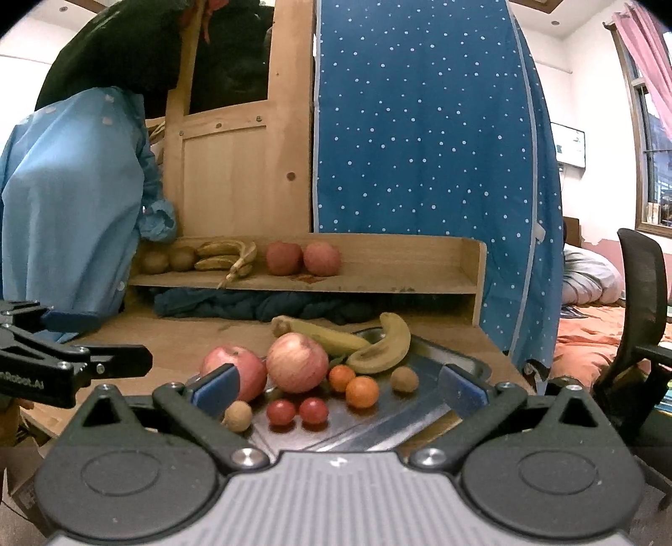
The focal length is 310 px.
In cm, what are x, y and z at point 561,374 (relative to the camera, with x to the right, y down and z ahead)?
(81.0, 30.7, 89.4)

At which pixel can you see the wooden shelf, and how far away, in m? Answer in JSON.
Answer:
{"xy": [400, 277], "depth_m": 0.512}

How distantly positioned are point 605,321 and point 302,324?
1707 mm

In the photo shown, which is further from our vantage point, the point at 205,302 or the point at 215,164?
the point at 215,164

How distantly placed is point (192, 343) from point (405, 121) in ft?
1.704

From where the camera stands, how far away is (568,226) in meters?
2.433

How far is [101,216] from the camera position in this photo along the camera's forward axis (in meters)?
0.426

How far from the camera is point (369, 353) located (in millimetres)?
346

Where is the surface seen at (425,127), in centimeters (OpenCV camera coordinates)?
(15.8, -29.8, 49.8)

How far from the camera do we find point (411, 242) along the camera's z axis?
1.852ft

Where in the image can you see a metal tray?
[457,361]

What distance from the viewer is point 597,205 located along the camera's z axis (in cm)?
218.8

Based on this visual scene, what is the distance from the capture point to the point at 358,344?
0.370 metres

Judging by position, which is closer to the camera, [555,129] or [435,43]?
[435,43]

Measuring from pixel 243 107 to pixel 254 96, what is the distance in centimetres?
3.6

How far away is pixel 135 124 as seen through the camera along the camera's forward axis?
0.519 metres

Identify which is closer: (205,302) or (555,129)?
(205,302)

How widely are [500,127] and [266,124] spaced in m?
0.443

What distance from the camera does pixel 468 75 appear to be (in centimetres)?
43.7
